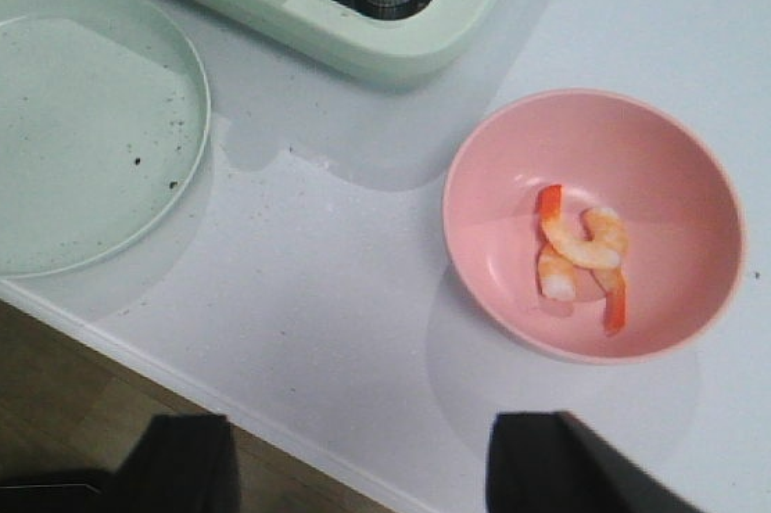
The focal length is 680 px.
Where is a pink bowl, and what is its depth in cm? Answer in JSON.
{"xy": [620, 154], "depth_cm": 34.7}
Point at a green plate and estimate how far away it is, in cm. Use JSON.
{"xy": [60, 94], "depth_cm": 38.8}
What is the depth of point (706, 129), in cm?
39.4
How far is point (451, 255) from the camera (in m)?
0.298
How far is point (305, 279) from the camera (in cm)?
35.9
